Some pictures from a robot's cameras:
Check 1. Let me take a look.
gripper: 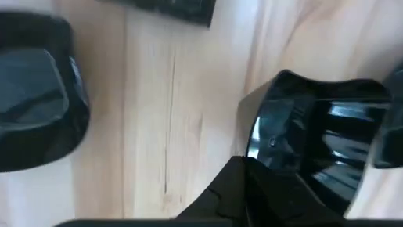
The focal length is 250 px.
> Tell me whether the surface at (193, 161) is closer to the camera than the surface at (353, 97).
nope
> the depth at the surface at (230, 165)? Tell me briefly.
About 3.7 in from the camera.
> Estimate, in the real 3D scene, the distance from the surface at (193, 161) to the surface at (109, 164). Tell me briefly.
Around 2.4 in.
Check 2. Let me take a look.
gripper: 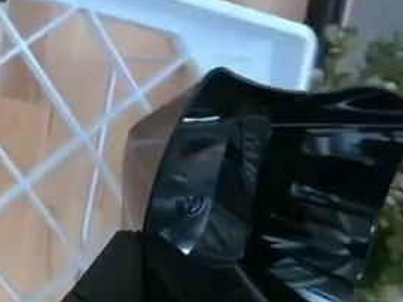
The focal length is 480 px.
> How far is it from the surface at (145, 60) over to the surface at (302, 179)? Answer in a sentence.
It's about 8.6 in.
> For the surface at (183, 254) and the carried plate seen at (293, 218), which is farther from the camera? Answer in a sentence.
I'd go with the carried plate seen at (293, 218).
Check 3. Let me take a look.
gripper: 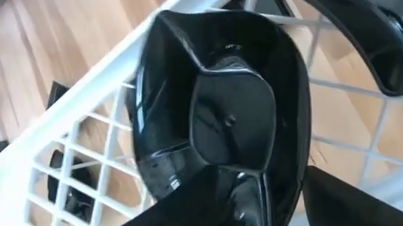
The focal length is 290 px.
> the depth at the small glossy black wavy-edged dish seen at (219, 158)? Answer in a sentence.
I'd estimate 4.3 in.
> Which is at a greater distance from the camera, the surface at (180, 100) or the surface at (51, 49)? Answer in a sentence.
That would be the surface at (51, 49).
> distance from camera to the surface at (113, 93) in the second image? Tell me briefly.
Roughly 12.4 in.
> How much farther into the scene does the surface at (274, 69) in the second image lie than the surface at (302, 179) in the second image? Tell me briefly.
Roughly 2.9 in.
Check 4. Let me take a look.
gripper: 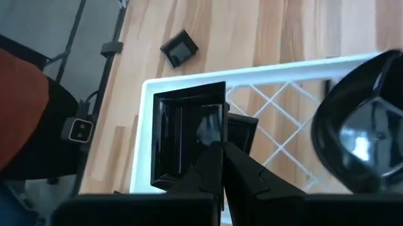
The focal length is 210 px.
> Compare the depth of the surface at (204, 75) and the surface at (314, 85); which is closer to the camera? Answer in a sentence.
The nearer one is the surface at (204, 75).
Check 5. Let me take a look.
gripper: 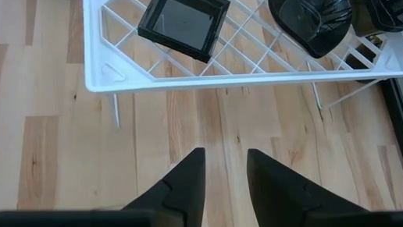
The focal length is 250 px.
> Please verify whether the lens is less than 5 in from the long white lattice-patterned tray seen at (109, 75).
nope
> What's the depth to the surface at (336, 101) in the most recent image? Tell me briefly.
Close to 17.0 in.
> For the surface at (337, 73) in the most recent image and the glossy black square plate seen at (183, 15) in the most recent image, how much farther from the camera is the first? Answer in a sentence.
The surface at (337, 73) in the most recent image is farther by 1.5 in.
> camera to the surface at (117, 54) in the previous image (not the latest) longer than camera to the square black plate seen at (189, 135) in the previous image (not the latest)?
yep
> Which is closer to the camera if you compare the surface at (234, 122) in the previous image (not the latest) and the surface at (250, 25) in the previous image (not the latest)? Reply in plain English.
Closer: the surface at (234, 122) in the previous image (not the latest)
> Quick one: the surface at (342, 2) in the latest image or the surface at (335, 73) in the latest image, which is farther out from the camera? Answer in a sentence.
It's the surface at (335, 73) in the latest image.
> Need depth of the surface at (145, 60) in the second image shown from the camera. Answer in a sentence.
It's about 12.6 in away.
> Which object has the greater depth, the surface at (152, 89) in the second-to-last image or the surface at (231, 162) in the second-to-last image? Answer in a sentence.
The surface at (152, 89) in the second-to-last image is deeper.
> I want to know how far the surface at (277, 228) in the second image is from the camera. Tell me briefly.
Around 4.8 in.
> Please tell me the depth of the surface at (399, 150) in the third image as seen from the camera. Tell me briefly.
Close to 8.7 in.
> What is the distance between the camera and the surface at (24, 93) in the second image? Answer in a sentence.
I'd estimate 11.0 in.
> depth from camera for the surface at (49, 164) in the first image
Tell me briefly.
Estimated at 7.5 in.
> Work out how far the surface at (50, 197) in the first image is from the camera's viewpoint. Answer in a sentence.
It's 7.9 in away.
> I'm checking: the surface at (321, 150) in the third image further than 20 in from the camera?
nope
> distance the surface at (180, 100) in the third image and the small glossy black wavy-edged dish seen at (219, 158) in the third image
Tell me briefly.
Around 1.2 in.
